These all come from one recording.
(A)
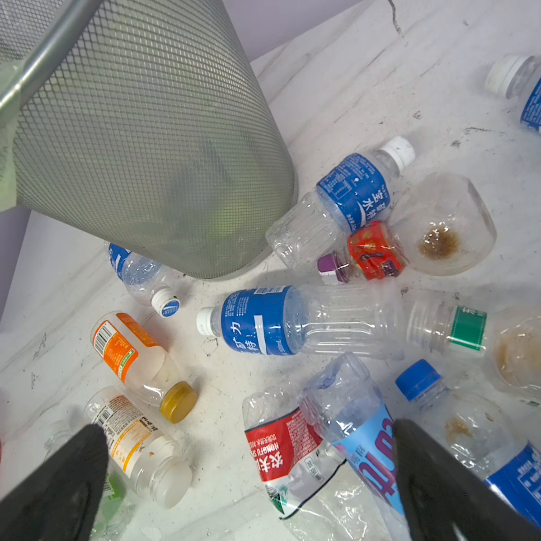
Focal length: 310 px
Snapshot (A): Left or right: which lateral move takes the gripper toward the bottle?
Left.
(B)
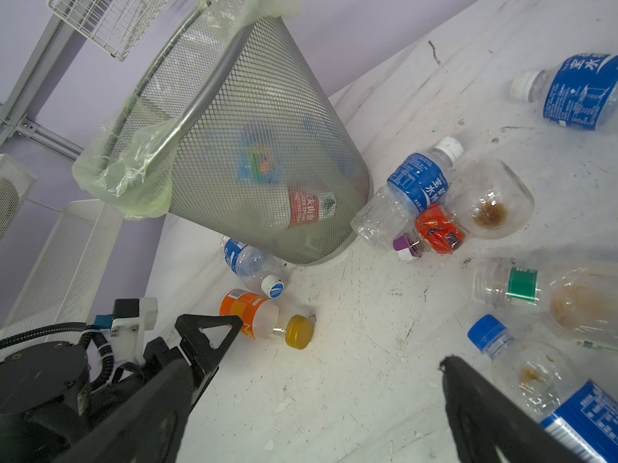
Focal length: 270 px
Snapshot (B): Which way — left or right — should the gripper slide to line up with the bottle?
Right.
